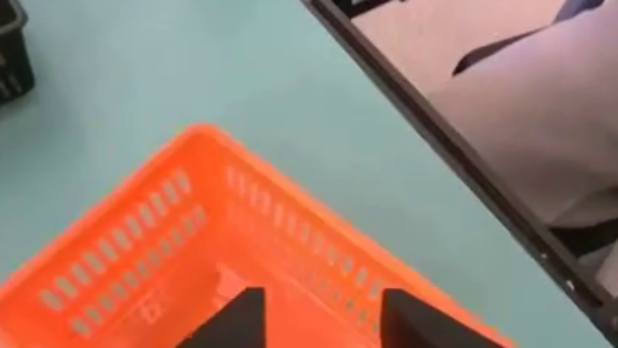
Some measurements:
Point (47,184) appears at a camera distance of 24.5 cm.
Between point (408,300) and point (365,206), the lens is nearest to point (408,300).
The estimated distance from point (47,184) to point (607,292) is 25.3 cm.
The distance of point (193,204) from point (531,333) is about 15.0 cm.
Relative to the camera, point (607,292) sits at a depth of 22.8 cm.
